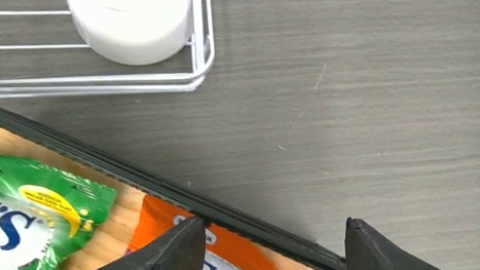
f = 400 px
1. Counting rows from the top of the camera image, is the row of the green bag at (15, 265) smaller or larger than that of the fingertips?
larger
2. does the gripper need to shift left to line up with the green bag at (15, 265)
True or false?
true
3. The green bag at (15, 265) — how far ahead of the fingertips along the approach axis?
approx. 0.010 m
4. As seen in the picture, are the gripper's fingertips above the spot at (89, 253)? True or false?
true
